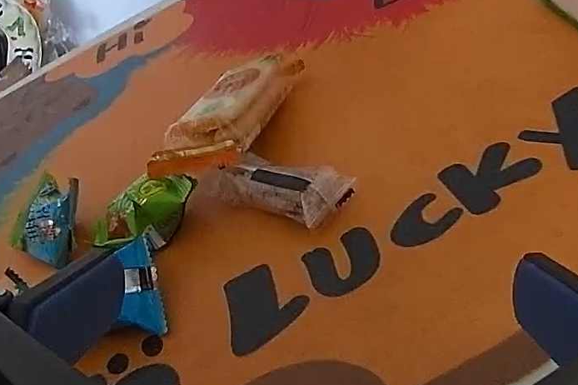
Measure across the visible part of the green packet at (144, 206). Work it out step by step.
Physical span ≈ 2.8 cm
Edges: (143, 176), (145, 236)
Span in the image = √((145 − 143)² + (236 − 176)²) = 60 px
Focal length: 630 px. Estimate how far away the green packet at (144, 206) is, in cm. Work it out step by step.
Distance = focal length × physical span / span in the image = 630 × 2.8 / 60 = 29.4 cm
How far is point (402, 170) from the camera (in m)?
0.26
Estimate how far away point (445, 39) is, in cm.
33.2
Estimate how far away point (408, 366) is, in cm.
18.7
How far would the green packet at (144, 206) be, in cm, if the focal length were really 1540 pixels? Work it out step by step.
Distance = focal length × physical span / span in the image = 1540 × 2.8 / 60 = 71.9 cm
